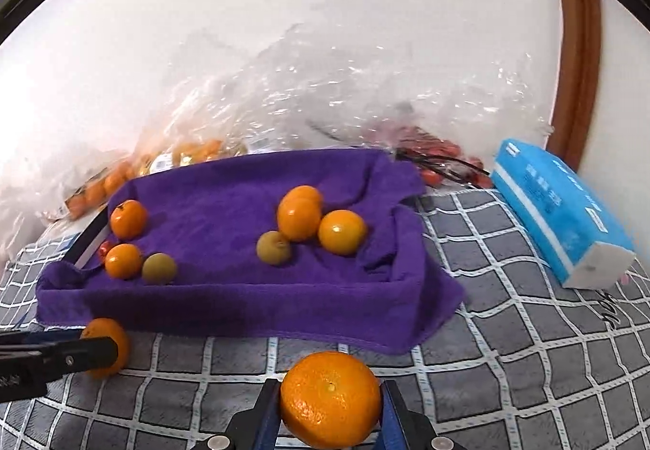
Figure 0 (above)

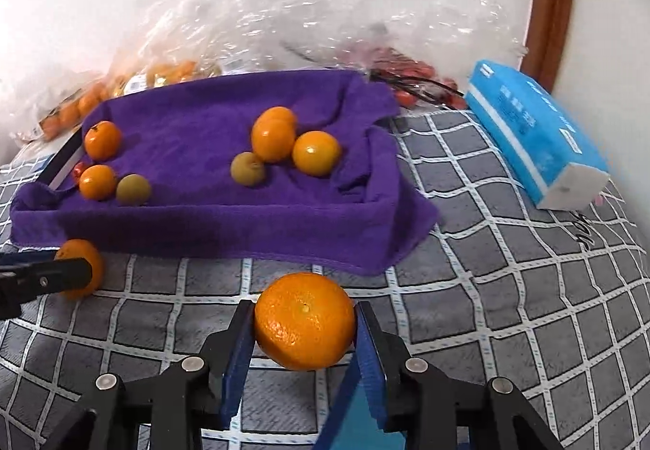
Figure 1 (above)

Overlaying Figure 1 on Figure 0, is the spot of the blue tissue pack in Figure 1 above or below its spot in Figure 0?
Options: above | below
above
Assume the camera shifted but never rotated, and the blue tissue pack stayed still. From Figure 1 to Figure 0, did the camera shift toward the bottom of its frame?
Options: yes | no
no
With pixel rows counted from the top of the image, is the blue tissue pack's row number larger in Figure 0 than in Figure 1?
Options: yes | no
yes
